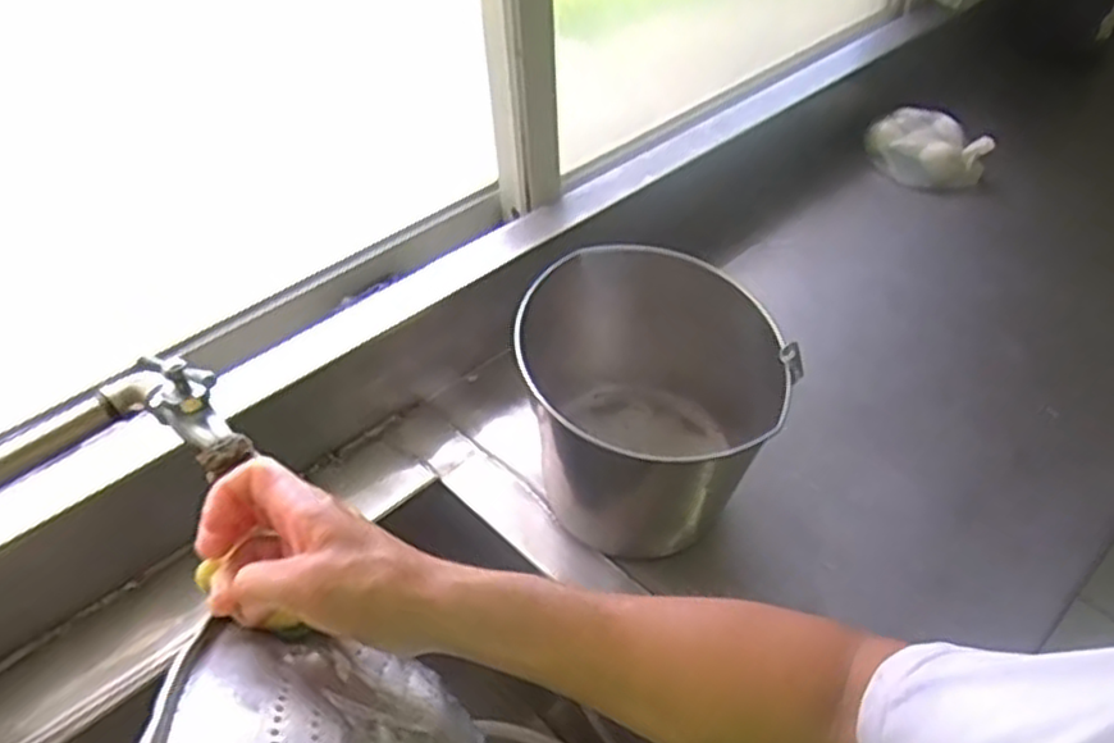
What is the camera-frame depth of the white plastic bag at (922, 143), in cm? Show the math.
Edge pixels: (864, 144), (995, 144)
Actual size parallel to the image plane ≈ 18.4 cm
Size in pixels = 995 − 864 = 131 px
Focal length ≈ 840 px
Distance = focal length × actual size / size in pixels = 840 × 18.4 / 131 = 118.0 cm
